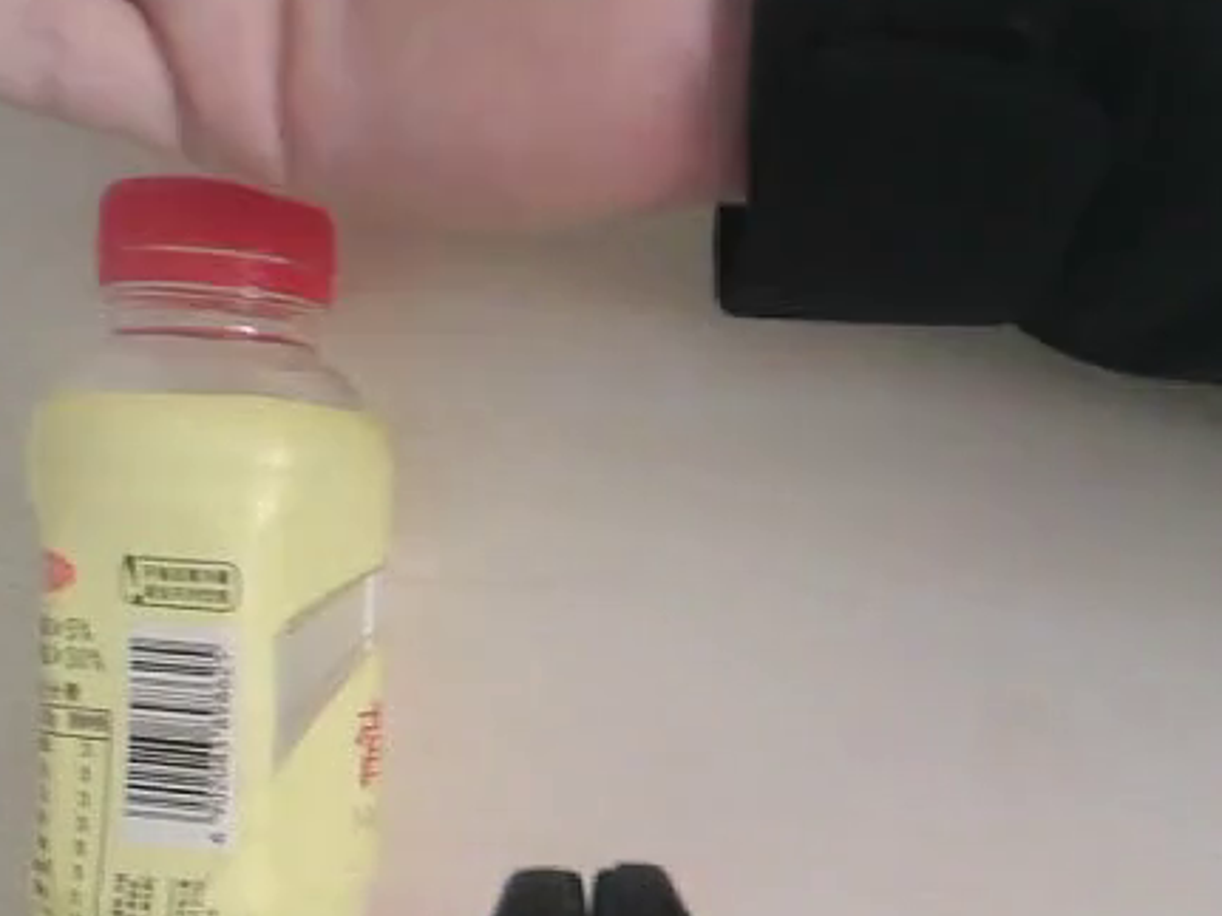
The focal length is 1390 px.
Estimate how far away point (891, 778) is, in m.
0.282
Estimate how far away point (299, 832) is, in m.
0.238
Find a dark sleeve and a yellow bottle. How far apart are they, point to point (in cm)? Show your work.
Dark sleeve: pixel (1189, 168), depth: about 17.2 cm
Yellow bottle: pixel (214, 475), depth: about 22.6 cm
Difference across the image: about 13.7 cm
Depth difference = 22.6 - 17.2 = 5.4 cm
Total distance = sqrt(difference across the image^2 + depth difference^2) = sqrt(13.7^2 + 5.4^2) = 14.7 cm
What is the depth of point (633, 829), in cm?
28.7
